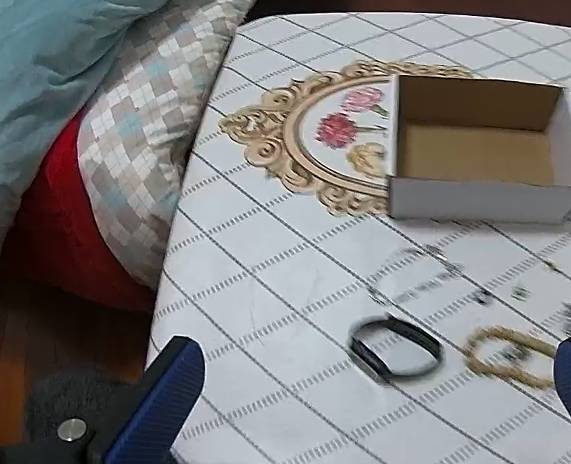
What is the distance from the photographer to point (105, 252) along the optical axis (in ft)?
1.75

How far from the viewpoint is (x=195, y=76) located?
534mm

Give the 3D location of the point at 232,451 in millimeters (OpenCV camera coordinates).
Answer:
(-53, 187, 332)

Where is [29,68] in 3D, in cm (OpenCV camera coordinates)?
(-30.5, -17.7, 40.0)

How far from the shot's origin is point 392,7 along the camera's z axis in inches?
46.65

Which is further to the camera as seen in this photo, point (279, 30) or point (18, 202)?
point (279, 30)

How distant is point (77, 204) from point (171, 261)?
16.8cm

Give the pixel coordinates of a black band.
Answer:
(395, 349)

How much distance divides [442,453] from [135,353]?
2.472 ft

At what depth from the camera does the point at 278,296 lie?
384mm

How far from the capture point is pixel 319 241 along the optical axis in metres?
0.40

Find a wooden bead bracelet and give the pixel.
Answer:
[511, 354]

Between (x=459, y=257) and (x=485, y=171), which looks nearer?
(x=459, y=257)

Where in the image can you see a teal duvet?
[25,21]

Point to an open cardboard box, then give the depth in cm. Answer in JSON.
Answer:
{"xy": [480, 158], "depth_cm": 39.7}

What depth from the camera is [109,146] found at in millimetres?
464

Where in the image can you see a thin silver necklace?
[414,278]

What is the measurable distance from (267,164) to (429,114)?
18.1 cm

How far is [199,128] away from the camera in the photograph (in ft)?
1.63

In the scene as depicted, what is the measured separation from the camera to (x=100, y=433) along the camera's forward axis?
74mm

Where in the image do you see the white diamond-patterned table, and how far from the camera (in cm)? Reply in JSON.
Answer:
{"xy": [302, 243], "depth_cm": 40.1}

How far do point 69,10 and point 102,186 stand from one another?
0.708 feet

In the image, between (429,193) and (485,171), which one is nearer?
(429,193)
